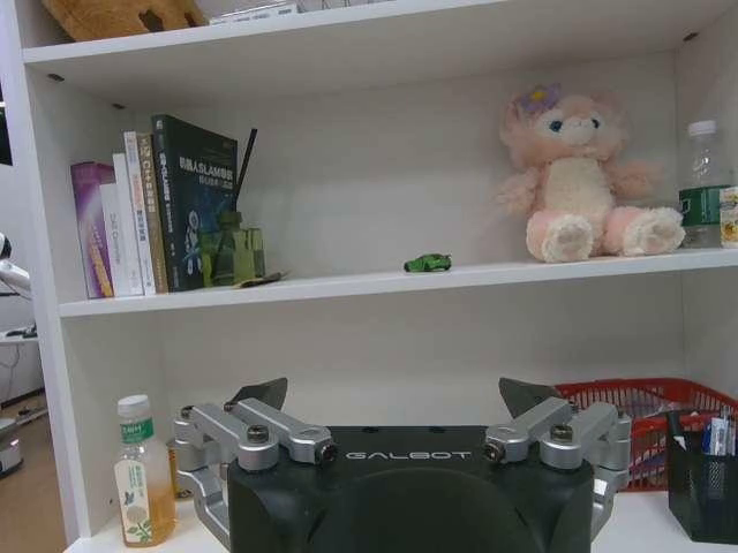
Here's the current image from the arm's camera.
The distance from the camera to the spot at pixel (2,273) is 262.9 centimeters.
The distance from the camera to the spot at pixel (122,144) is 80.2 centimeters.
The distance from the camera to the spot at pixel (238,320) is 86.1 centimeters.
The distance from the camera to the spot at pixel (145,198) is 66.2 centimeters.
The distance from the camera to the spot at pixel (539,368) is 81.6 centimeters.
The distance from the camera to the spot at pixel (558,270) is 56.7 centimeters.
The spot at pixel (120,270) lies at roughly 68.0 centimeters from the camera.
